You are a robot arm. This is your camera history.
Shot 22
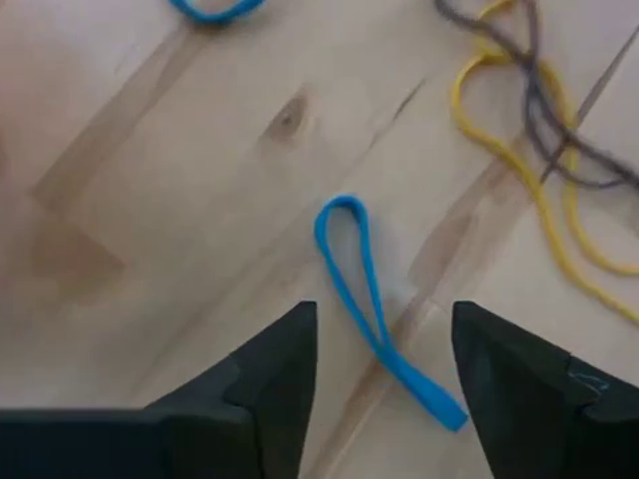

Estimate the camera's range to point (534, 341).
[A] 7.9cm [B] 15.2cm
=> A
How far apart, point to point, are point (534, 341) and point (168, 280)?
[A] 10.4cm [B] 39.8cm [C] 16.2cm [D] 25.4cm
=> A
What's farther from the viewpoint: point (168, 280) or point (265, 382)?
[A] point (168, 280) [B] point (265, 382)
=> A
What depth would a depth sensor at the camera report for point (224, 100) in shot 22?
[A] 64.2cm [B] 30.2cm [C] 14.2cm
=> C
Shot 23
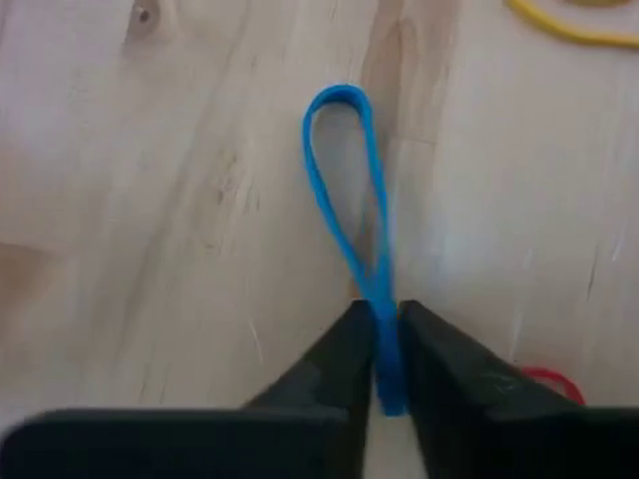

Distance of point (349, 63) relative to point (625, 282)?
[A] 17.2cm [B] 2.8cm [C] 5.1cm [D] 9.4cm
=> D
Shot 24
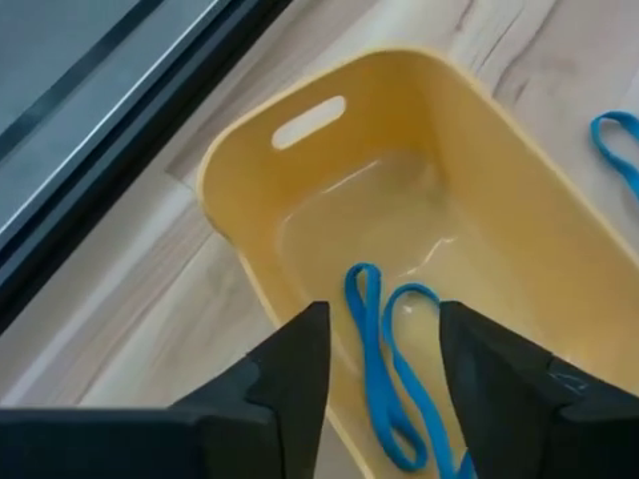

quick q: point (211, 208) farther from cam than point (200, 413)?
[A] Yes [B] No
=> A
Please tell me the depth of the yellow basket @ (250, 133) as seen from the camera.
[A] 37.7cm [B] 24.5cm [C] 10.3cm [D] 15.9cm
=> D
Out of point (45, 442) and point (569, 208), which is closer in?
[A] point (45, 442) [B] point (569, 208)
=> A
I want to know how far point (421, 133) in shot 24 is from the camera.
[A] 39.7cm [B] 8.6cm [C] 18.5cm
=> C
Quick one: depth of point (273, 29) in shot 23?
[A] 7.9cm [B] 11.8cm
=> B
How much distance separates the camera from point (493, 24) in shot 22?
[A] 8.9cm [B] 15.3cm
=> B
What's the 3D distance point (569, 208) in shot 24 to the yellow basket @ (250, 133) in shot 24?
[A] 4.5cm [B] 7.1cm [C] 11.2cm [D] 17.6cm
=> C
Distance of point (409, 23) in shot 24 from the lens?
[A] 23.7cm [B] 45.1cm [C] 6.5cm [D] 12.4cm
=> A
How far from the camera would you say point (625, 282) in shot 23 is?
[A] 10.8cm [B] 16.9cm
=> A
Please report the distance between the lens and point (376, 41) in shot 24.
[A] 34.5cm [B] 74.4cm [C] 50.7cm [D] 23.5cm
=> D
